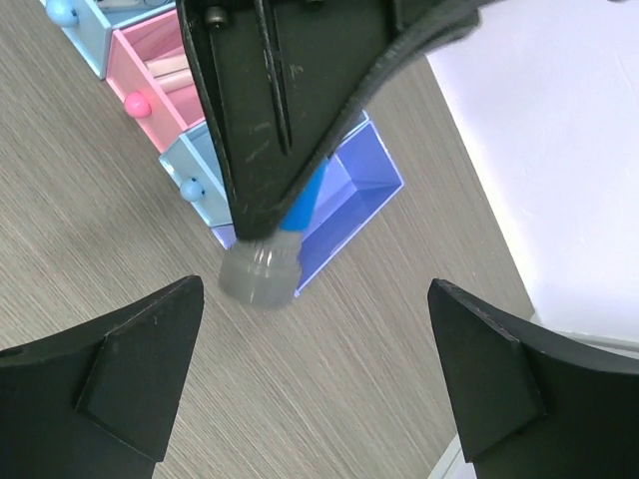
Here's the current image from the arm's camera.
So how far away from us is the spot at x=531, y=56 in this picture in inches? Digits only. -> 17.9
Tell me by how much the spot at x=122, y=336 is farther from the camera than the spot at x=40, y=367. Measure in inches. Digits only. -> 1.0
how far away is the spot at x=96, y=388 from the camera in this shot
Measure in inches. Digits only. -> 3.1
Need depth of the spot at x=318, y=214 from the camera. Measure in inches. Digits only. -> 16.4
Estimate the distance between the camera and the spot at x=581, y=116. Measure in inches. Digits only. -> 18.0
